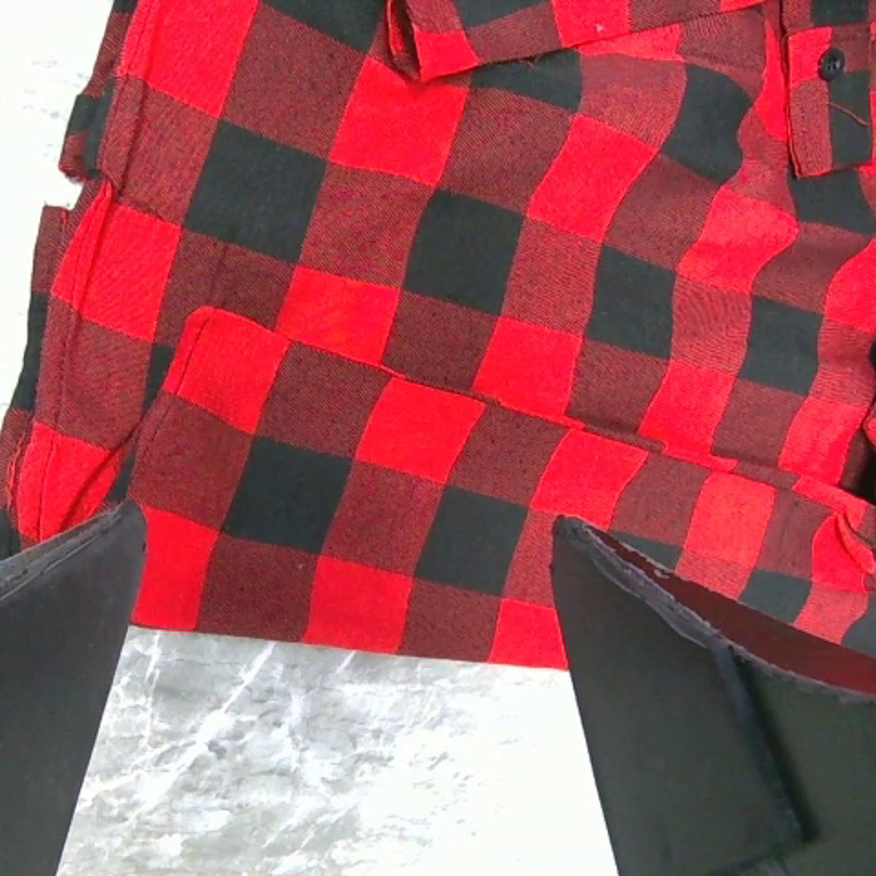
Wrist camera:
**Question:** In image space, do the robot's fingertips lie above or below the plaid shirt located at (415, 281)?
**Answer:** below

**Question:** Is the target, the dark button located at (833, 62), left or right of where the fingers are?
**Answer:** right

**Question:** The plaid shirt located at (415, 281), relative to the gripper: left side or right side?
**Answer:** right

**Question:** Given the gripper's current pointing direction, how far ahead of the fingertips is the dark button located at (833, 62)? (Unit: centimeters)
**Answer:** 24.3

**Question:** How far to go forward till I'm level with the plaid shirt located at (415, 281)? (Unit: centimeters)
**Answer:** 13.1

